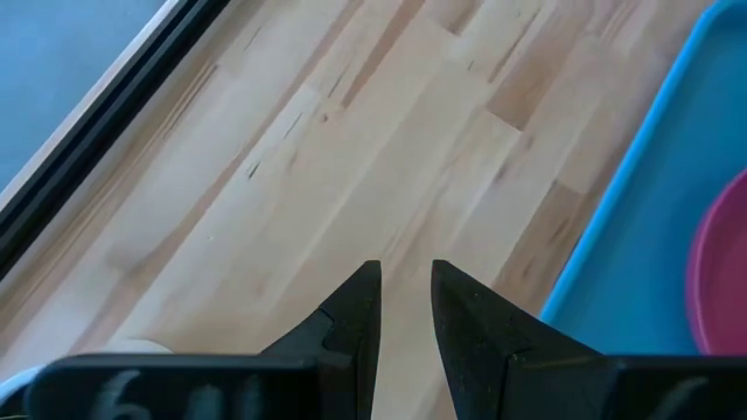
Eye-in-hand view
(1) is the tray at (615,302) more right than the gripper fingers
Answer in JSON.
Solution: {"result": true}
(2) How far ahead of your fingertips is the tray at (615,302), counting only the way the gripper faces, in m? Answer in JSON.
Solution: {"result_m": 0.164}
